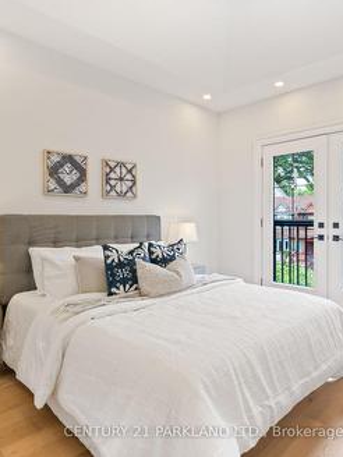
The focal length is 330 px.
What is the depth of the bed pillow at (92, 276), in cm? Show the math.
Endpoints: (90, 255), (90, 293)
Actual size ≈ 27.6 cm
Size in the image = 293 − 255 = 38 px
Depth = focal length × actual size ÷ size in the image = 330 × 27.6 ÷ 38 = 239.7 cm
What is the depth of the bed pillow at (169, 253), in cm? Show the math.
Endpoints: (147, 251), (186, 251)
Actual size ≈ 31.8 cm
Size in the image = 186 − 147 = 39 px
Depth = focal length × actual size ÷ size in the image = 330 × 31.8 ÷ 39 = 269.1 cm
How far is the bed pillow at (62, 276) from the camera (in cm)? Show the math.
Endpoints: (59, 255), (59, 298)
Actual size ≈ 31.8 cm
Size in the image = 298 − 255 = 43 px
Depth = focal length × actual size ÷ size in the image = 330 × 31.8 ÷ 43 = 244.0 cm
